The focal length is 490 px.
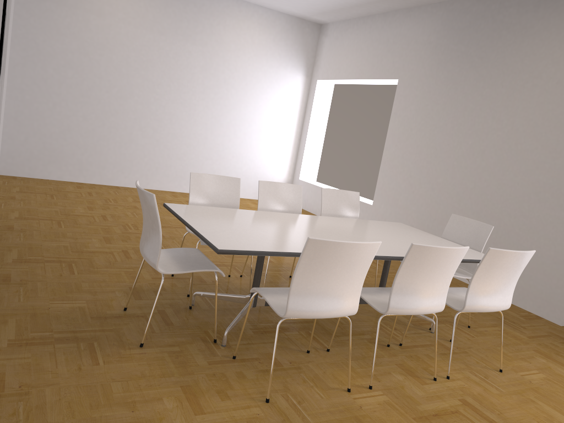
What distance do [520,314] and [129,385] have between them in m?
4.09

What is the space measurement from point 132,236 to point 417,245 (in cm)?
352

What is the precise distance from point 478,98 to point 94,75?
5.69 meters

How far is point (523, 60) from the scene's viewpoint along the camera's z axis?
5493mm

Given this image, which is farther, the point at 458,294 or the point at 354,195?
the point at 354,195

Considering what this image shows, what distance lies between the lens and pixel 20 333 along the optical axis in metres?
2.85

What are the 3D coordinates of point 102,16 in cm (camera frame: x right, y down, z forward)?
(-279, -287, 759)

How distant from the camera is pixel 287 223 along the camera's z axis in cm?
378

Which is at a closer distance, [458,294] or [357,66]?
[458,294]

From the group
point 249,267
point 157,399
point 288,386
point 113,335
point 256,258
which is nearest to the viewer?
point 157,399

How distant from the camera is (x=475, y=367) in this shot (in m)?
3.53

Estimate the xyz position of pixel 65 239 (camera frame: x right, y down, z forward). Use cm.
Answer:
(-212, 38, 478)

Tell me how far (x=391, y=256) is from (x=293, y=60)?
668cm

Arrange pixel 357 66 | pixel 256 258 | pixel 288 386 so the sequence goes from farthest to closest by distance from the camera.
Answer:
pixel 357 66 > pixel 256 258 > pixel 288 386

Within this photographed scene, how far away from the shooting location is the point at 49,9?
7.24 m

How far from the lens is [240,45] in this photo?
8702 millimetres

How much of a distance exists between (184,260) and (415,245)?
147 cm

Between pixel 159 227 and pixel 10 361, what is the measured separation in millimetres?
1029

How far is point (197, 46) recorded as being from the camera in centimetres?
836

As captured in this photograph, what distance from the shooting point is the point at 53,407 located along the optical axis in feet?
7.37

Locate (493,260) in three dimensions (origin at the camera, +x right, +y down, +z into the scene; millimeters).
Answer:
(1371, 385, 3161)

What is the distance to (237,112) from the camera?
8934 mm
